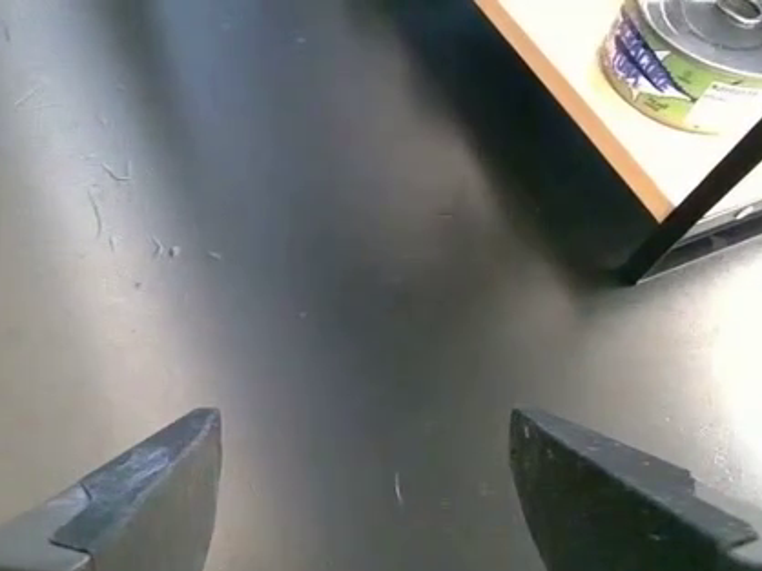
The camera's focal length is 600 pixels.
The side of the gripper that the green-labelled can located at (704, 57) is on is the right.
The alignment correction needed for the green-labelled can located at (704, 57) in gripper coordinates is 145 millimetres to the right and 76 millimetres up.
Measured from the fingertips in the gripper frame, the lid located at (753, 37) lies 173 millimetres to the right, 85 millimetres up and 179 millimetres forward.
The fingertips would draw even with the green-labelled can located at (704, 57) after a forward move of 164 millimetres.
